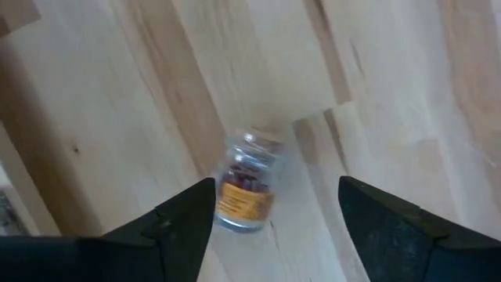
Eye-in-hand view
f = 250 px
Along the approach direction, how far is the toppled jar at (246, 182) past the fingertips, in millimeters?
34 mm
Is the gripper lined up with the toppled jar at (246, 182) to within 10 mm? Reply YES or NO.
NO
